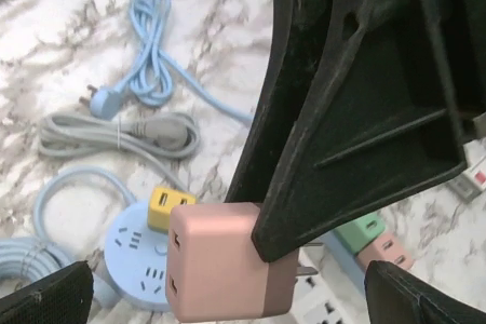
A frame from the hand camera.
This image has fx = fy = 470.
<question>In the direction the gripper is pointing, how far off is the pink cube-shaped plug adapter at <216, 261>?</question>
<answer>1.2 cm</answer>
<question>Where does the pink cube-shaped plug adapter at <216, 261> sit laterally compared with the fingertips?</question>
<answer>left: 0.5 cm</answer>
